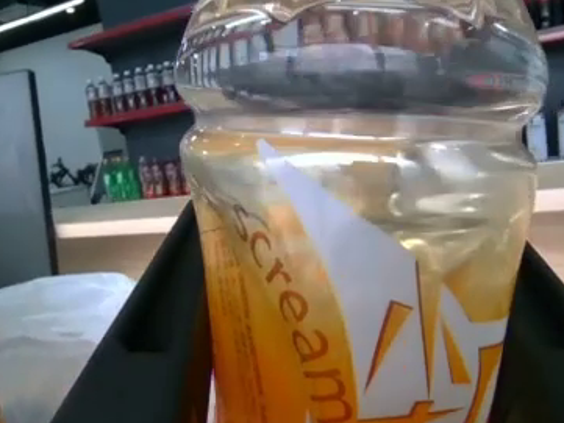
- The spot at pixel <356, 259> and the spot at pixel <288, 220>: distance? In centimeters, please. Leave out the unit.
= 1.2
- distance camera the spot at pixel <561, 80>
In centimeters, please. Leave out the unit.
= 168.8
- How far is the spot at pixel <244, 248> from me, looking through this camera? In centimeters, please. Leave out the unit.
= 8.1
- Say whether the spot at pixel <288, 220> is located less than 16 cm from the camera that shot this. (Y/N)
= Y
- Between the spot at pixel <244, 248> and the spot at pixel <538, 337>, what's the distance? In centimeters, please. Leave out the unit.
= 5.0
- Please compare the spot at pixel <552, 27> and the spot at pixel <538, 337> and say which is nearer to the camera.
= spot at pixel <538, 337>
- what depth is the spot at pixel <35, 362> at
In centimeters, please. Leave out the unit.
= 51.6
